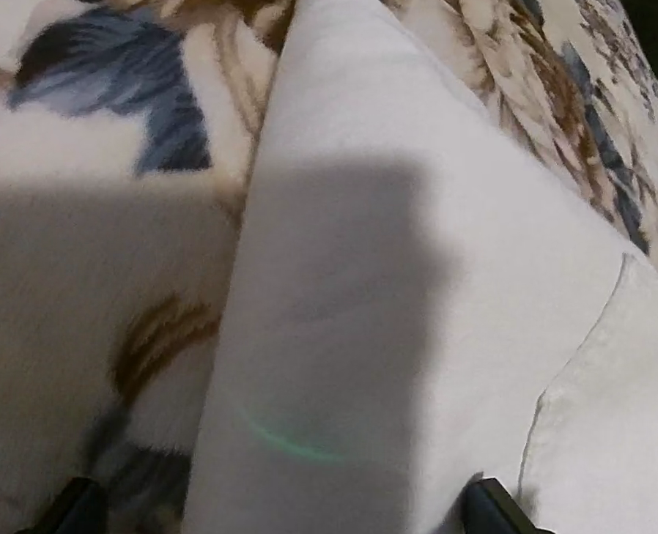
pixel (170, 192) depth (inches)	4.3
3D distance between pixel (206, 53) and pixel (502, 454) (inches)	6.0
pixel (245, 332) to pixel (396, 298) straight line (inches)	1.6
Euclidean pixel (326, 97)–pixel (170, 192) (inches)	2.0
